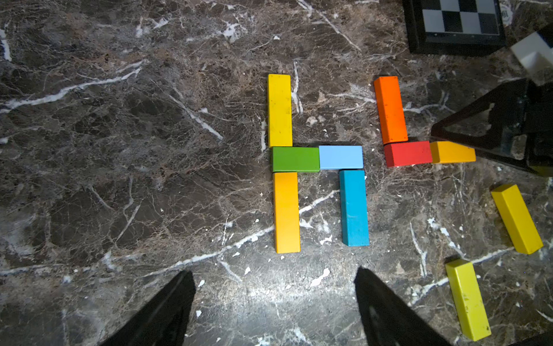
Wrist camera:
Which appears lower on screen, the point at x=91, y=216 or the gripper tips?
In the shot, the gripper tips appear lower than the point at x=91, y=216.

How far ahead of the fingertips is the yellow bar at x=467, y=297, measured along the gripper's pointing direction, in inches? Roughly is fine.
4 inches or so.

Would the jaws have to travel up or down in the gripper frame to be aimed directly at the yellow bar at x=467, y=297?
The gripper should go down.

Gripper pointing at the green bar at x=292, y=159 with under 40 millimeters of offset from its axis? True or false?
True.

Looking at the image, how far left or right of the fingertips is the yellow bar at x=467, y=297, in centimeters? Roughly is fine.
That's 26 centimeters right.

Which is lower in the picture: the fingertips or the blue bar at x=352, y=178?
The fingertips are lower in the picture.

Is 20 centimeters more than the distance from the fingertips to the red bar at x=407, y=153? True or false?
False.

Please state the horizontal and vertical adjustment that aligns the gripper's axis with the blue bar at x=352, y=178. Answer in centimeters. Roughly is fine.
It's 11 centimeters right and 4 centimeters down.

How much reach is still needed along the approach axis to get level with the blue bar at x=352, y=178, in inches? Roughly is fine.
Around 6 inches to go.

